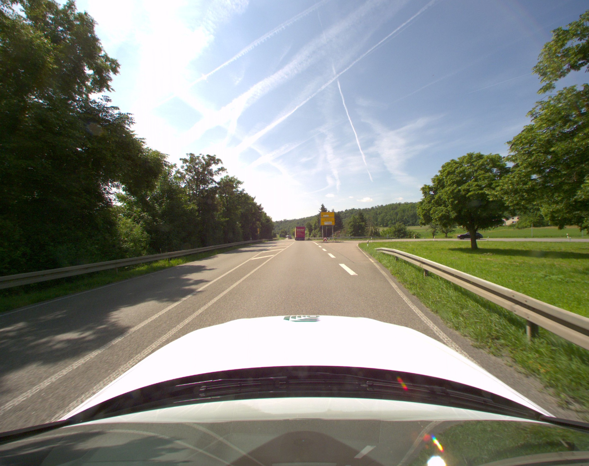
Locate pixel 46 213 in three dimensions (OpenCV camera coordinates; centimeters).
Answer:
(-1056, -76, 924)

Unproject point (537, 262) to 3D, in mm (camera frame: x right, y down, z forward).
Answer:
(16061, 2041, 14790)

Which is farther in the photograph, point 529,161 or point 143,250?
point 143,250

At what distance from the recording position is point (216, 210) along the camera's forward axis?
1090 inches

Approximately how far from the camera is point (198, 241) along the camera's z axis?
2282 centimetres

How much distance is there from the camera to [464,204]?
21.4m

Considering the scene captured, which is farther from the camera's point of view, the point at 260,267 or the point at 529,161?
the point at 529,161

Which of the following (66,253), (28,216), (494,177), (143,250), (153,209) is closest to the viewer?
(28,216)

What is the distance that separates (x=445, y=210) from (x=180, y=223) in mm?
25576

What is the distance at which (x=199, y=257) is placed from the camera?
16.6 meters

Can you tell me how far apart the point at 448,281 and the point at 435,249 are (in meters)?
22.3

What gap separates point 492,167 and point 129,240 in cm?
3068

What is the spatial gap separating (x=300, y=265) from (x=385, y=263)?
155 inches

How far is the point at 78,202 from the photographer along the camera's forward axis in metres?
8.86

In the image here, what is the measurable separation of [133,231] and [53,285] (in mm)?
7163

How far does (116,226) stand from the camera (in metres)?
12.4

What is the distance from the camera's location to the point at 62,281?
8.54 metres

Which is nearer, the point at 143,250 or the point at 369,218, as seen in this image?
the point at 143,250

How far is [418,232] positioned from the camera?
68.6 meters

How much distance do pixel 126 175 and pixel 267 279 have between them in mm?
9541

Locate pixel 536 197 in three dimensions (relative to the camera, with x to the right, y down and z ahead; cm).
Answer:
(1448, -207, 1343)

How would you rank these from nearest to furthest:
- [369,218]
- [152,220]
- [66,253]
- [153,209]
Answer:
[66,253] → [152,220] → [153,209] → [369,218]

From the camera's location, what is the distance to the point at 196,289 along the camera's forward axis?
6234 millimetres
